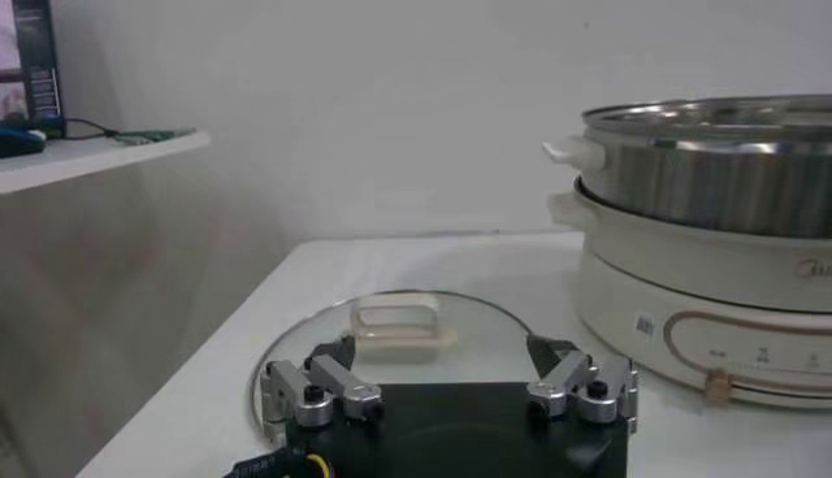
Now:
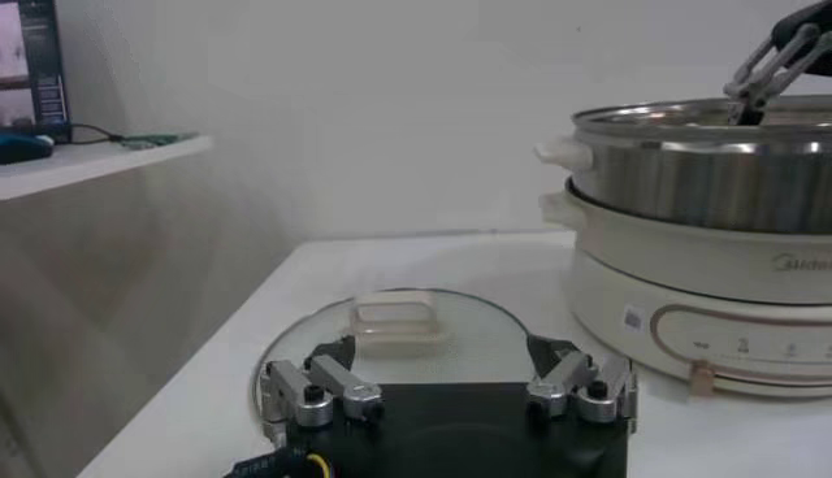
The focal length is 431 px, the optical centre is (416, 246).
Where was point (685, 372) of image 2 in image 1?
[701, 381]
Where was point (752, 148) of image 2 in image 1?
[772, 148]
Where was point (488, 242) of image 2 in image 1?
[491, 243]
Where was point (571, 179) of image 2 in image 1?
[580, 179]
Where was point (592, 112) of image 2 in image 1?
[602, 110]
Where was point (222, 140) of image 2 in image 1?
[221, 137]
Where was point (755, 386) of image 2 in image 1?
[775, 397]
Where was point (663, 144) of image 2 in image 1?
[678, 144]
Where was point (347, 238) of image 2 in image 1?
[348, 237]
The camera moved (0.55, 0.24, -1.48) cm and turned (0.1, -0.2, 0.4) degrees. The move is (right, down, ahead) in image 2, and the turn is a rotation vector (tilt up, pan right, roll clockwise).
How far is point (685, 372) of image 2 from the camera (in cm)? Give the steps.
Match in image 1: (701, 381)
Lens distortion: small
With the camera's turn undone = (701, 381) rotated by (-0.1, 0.2, -0.4) degrees = (704, 380)
Shift in x = 704 − 685 = 19 px
Pixels from centre = 704 − 416 = 288 px
Depth = (focal length × move right − pixels from centre × move ahead) ÷ shift = (431 × 0.55 − 288 × (-1.48)) ÷ 19 = (237.05 − (-426.24)) ÷ 19 = 663.29 ÷ 19 = 34.9 cm
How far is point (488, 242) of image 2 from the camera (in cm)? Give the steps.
Match in image 1: (491, 243)
Lens distortion: small
With the camera's turn undone = (491, 243) rotated by (-0.1, 0.2, -0.4) degrees = (493, 243)
Shift in x = 493 − 488 = 5 px, too small to triangulate
Estimated depth ≈ 73.9 cm
